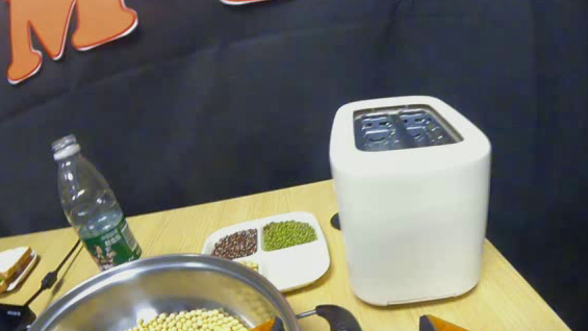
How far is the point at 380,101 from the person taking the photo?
1.362ft

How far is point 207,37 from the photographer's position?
1.882 ft

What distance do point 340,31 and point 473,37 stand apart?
271 millimetres

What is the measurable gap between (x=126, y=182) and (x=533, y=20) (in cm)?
94.6

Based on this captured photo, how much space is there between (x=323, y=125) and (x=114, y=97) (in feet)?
1.416

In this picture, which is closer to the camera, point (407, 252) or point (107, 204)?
point (407, 252)

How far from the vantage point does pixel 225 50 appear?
58.5cm

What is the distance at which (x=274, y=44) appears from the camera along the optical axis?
0.588m

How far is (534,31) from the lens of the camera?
50.9cm

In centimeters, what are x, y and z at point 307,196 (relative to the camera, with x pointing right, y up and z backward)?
(2.2, -5.8, -55.4)

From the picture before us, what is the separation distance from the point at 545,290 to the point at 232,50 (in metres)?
0.921

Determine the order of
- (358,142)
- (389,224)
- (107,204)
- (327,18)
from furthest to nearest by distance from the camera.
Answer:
(327,18) > (107,204) > (358,142) > (389,224)

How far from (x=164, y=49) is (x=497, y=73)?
670 mm

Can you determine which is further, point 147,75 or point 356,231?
point 147,75

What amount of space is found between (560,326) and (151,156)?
72.0 cm

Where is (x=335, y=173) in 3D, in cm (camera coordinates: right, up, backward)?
(3.1, -0.7, -24.9)

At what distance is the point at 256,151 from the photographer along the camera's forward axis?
66.6 centimetres

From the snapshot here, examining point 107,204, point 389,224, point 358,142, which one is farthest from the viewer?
point 107,204

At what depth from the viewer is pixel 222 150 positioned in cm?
65.9

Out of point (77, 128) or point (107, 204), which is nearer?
point (107, 204)

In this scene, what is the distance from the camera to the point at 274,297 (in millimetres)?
235

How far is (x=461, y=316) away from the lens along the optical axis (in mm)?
237

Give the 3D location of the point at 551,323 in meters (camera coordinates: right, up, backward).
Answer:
(0.212, -0.153, -0.189)
